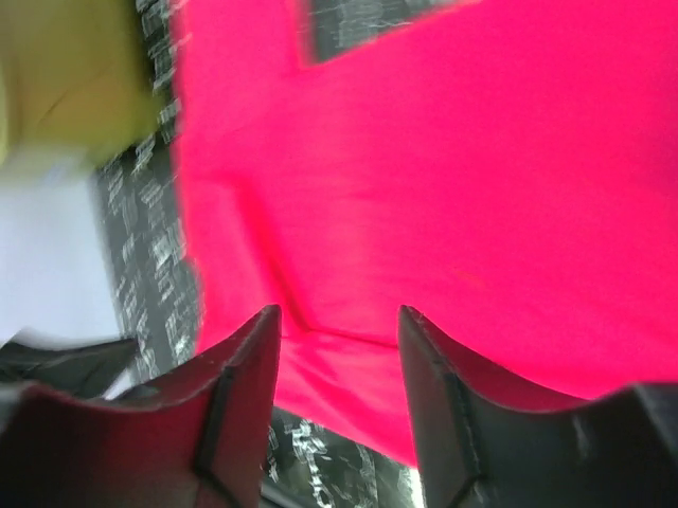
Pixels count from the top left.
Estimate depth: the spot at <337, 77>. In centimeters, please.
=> I'd say 32.4 cm.
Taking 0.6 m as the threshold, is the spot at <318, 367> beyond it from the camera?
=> no
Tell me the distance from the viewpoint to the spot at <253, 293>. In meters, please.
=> 0.433 m from the camera.
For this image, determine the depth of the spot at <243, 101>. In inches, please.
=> The camera is 16.0 in from the spot at <243, 101>.
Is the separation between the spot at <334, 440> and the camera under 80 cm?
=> yes
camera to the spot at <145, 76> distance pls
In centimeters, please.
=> I'd estimate 50.3 cm.
